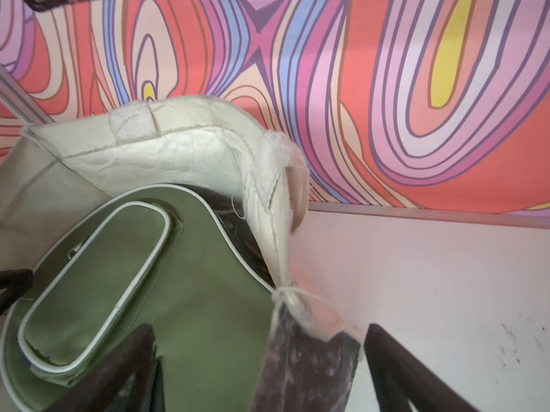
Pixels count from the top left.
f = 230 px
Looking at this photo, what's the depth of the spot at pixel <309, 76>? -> That's 13.0 inches.
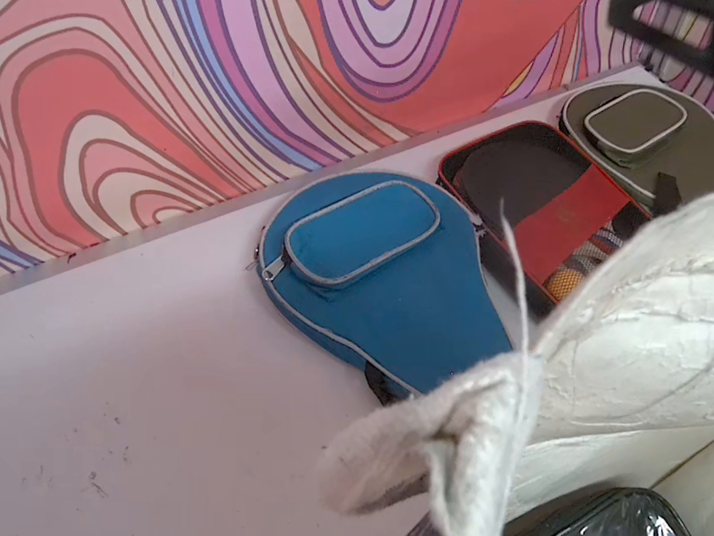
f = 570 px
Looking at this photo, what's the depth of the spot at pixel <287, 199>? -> That's 24.6 inches.
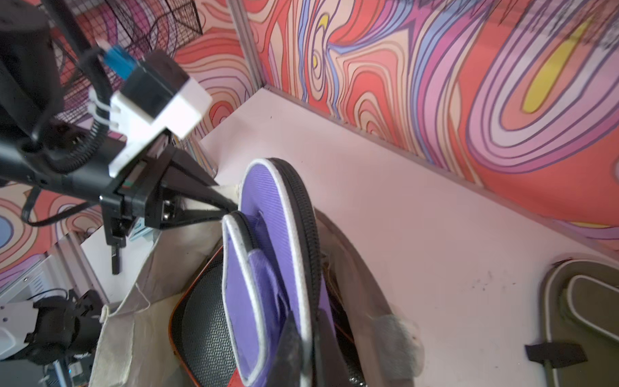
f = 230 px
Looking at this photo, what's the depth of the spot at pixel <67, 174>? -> That's 7.0 inches.
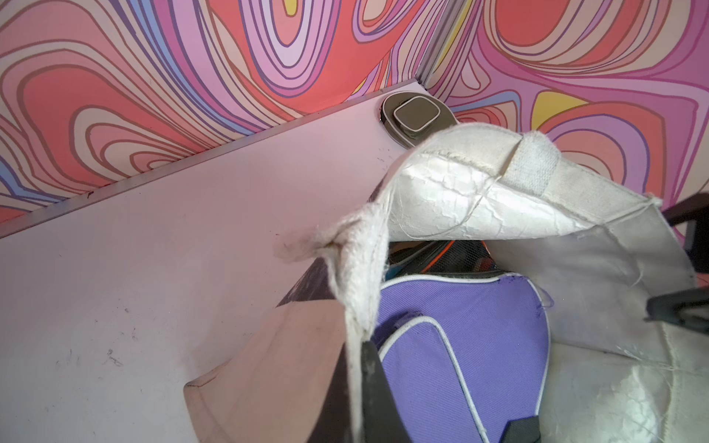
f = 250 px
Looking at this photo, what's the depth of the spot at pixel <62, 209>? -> That's 13.9 inches.
